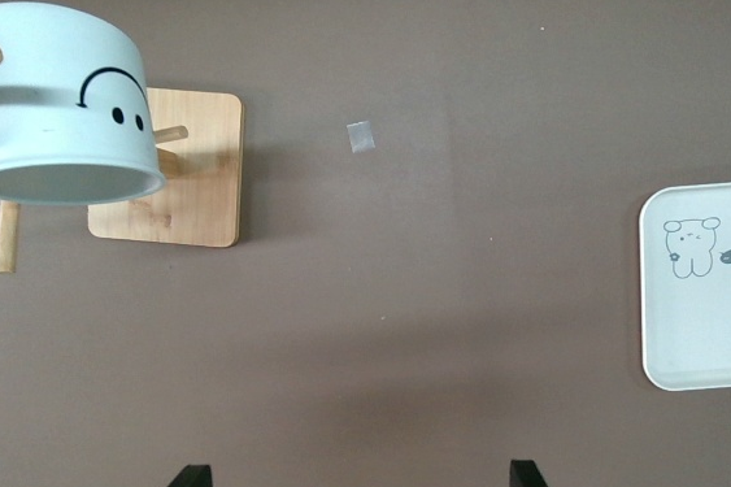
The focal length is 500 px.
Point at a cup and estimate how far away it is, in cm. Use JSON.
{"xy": [55, 111], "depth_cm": 25.0}
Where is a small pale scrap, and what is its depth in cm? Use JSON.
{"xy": [361, 135], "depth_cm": 52.9}
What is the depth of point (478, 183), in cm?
53.1
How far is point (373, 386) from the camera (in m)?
0.557
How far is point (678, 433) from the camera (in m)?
0.555
